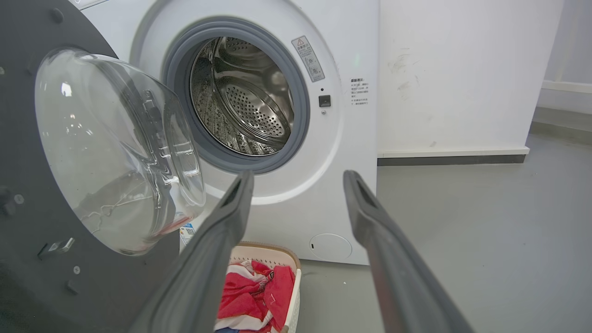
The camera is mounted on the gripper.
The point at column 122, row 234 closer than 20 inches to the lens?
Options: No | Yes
Yes

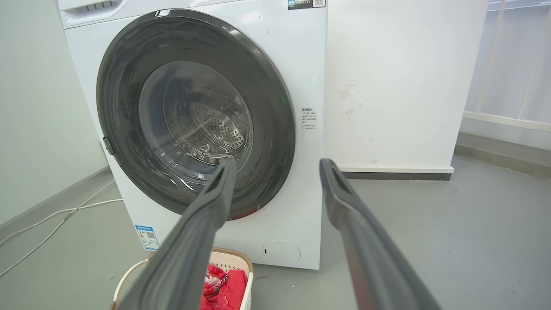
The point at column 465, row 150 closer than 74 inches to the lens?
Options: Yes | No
Yes

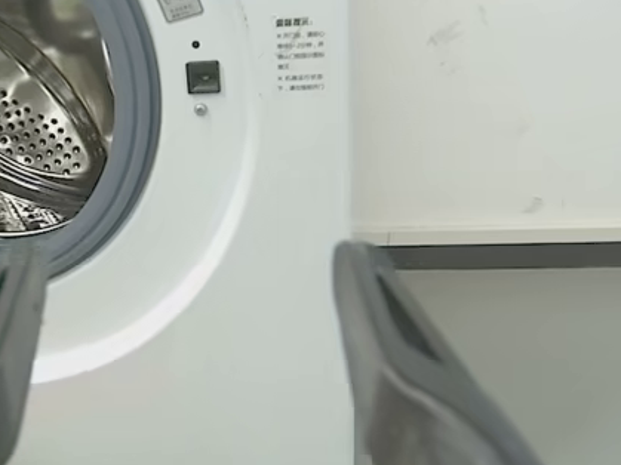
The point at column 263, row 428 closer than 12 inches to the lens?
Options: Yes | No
No

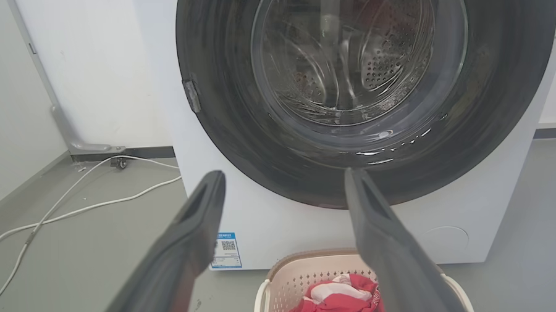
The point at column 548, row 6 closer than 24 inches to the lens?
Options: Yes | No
Yes

